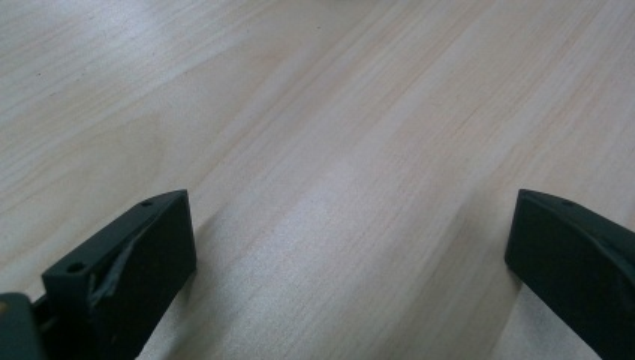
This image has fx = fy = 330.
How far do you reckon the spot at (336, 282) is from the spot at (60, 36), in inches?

8.0 in

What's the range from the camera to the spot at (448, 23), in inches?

7.5 in

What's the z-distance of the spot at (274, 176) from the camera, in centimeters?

14.3 cm

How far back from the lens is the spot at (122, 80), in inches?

6.7 in

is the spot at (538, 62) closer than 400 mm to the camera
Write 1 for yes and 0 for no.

1

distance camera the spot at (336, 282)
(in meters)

0.122 m

